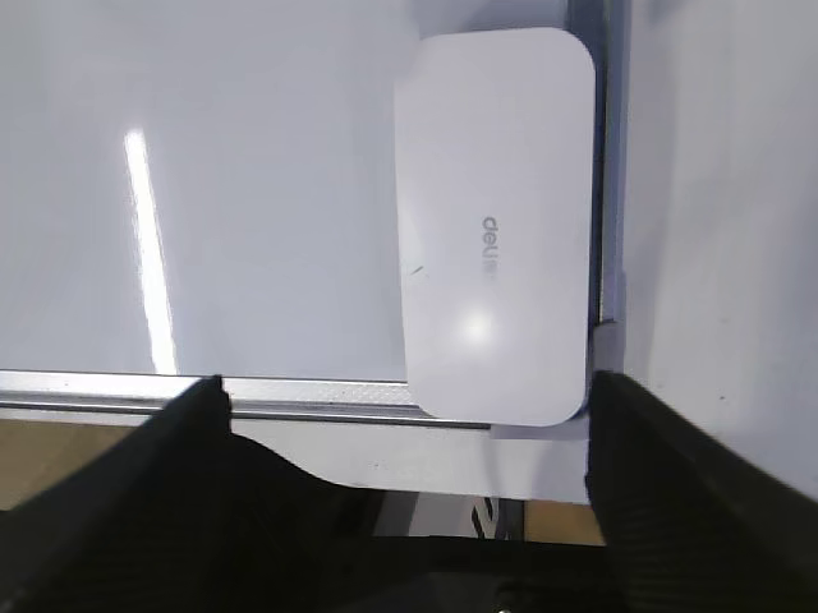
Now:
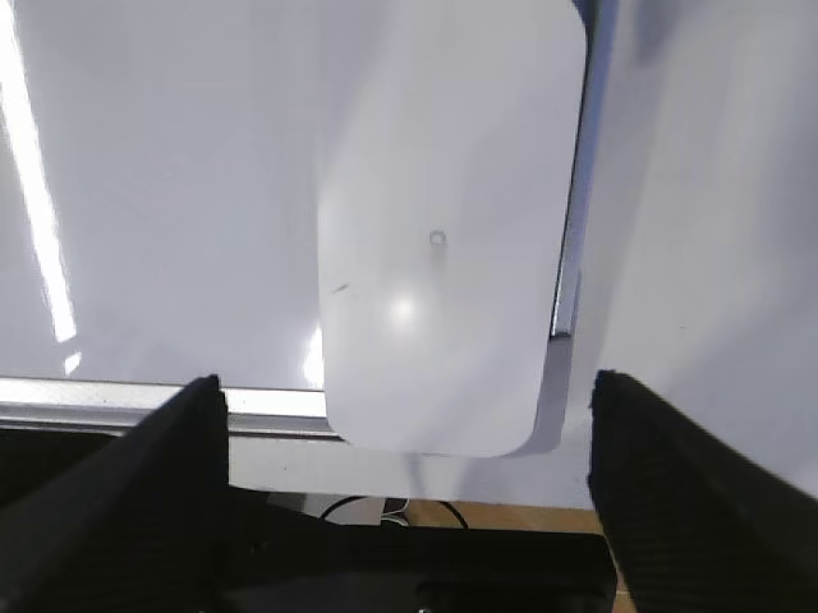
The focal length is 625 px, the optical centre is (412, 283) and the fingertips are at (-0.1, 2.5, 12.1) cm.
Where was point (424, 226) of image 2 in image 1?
[478, 216]
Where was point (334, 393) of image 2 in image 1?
[416, 371]
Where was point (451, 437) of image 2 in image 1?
[513, 405]
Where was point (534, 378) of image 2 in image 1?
[579, 354]
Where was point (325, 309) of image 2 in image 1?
[405, 289]
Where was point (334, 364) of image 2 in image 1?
[414, 338]
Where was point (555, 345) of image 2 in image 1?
[601, 329]
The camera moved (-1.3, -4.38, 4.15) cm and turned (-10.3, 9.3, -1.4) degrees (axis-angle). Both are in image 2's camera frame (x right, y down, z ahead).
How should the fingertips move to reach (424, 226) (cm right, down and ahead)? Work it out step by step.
Same point in image 1: (478, 216)
Lens distortion: small
With the camera's turn undone = (478, 216) rotated by (10.3, -9.3, 1.4) degrees = (380, 100)
Parallax in y = 100 − 226 = -126 px
Pixels from centre = 100 − 283 = -183 px
Depth = (focal length × move down − pixels from centre × move ahead) / parallax = (625 × (-4.38) − (-183) × 4.15) / (-126) = (-2737.5 − (-759.45)) / (-126) = -1978.05 / (-126) = 15.7 cm
Right of the camera = (x − centre x) × depth / focal length = (424 − 412) × 15.7 / 625 = 0.3 cm
Down from the camera = (y − centre y) × depth / focal length = (226 − 283) × 15.7 / 625 = -1.4 cm
Offset = (right, down, depth) − fingertips = (0.3, -1.4, 15.7) − (-0.1, 2.5, 12.1) = (0.4, -3.9, 3.6) cm
Between the fingers? no
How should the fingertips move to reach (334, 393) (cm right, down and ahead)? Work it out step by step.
Same point in image 1: (416, 371)
Lens distortion: small
With the camera's turn undone = (416, 371) rotated by (10.3, -9.3, 1.4) degrees = (313, 257)
Parallax in y = 257 − 393 = -136 px
Pixels from centre = 257 − 283 = -26 px
Depth = (focal length × move down − pixels from centre × move ahead) / parallax = (625 × (-4.38) − (-26) × 4.15) / (-136) = (-2737.5 − (-107.9)) / (-136) = -2629.6 / (-136) = 19.3 cm
Right of the camera = (x − centre x) × depth / focal length = (334 − 412) × 19.3 / 625 = -2.4 cm
Down from the camera = (y − centre y) × depth / focal length = (393 − 283) × 19.3 / 625 = 3.4 cm
Offset = (right, down, depth) − fingertips = (-2.4, 3.4, 19.3) − (-0.1, 2.5, 12.1) = (-2.3, 0.9, 7.2) cm
Between the fingers? no
